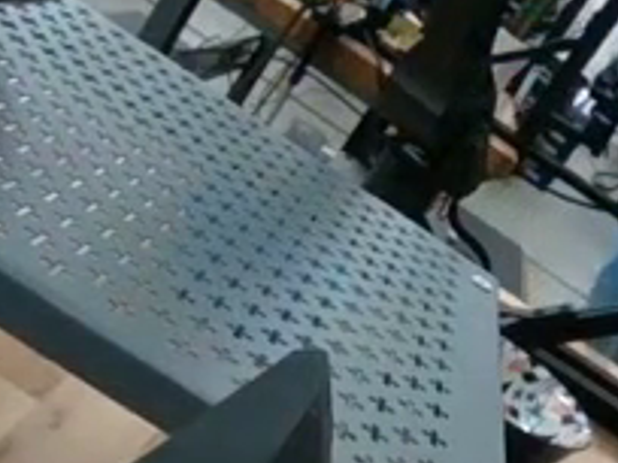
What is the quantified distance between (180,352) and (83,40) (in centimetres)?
19.5

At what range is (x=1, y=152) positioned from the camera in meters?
0.27

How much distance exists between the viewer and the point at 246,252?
0.992 feet

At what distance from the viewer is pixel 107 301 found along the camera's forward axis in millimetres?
233

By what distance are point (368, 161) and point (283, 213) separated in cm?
41.5

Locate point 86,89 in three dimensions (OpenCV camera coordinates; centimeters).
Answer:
(-7.4, -4.8, 34.4)

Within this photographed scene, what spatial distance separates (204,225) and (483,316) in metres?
0.14

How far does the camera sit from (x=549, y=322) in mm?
811

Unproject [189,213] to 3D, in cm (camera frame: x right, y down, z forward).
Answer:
(-3.5, -0.5, 30.2)

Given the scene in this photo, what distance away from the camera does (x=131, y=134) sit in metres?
0.33

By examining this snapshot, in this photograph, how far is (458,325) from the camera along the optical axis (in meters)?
0.35

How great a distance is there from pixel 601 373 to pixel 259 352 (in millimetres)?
641

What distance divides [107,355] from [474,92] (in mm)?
532

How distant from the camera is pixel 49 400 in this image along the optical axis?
42.6cm

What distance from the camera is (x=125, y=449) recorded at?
424 millimetres

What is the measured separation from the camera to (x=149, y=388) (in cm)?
22.2

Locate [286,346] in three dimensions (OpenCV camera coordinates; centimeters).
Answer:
(-0.5, 3.0, 26.1)
